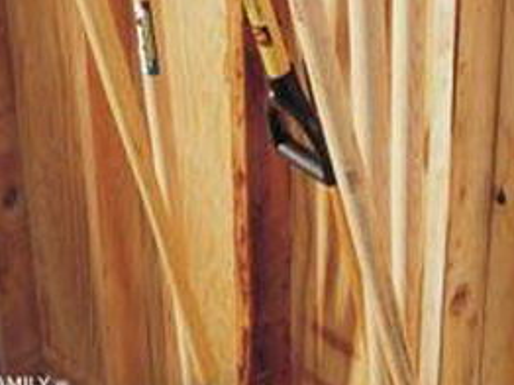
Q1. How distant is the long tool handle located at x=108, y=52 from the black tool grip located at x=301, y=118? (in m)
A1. I get 0.31 meters.

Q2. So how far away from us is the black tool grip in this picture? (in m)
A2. Depth: 2.48 meters.

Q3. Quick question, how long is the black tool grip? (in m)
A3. It measures roughly 0.15 meters.

